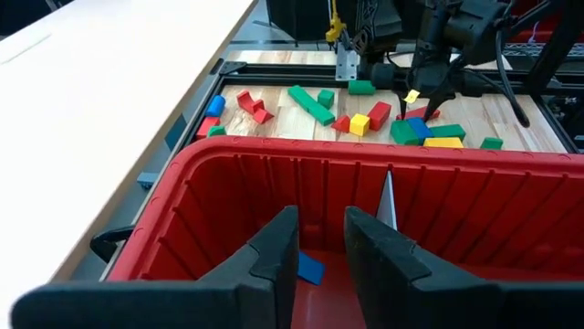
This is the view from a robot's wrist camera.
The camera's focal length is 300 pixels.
Q1. Figure out if the end effector must move up or down in its own image frame to point at the blue block near 311,268. Reply in plain English.
A1. Down, in its own frame.

Q2. Robot, how far forward along the gripper's pointing direction is the blue block near 311,268 from your fingertips? Use inches. No need to be exact. Reply in plain English.
A2. About 9 in.

